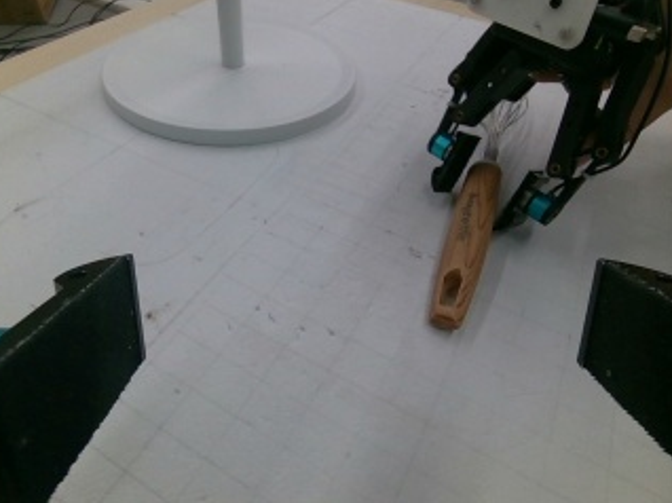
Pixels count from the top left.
> Hey, how wide's the handle at (468, 235), in cm?
2.1
> How far back from the lens is the handle at (468, 235), in cm?
24.9
